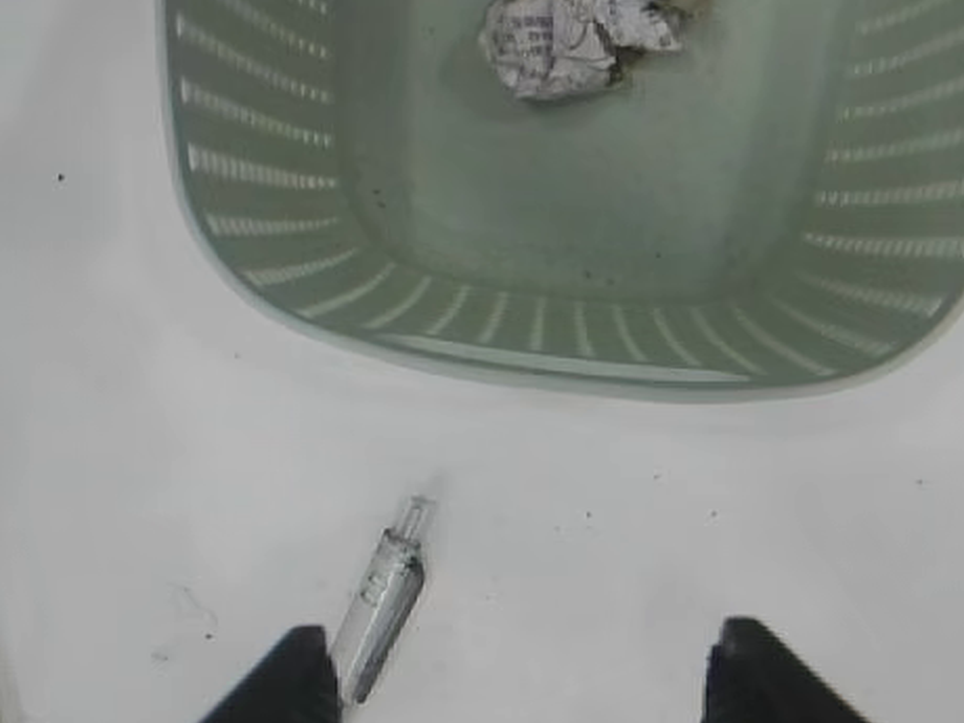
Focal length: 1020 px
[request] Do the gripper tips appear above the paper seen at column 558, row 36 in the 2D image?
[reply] No.
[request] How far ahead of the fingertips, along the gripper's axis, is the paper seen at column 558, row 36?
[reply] 6.3 in.
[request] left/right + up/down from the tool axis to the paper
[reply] 0.5 in right, 2.3 in up.
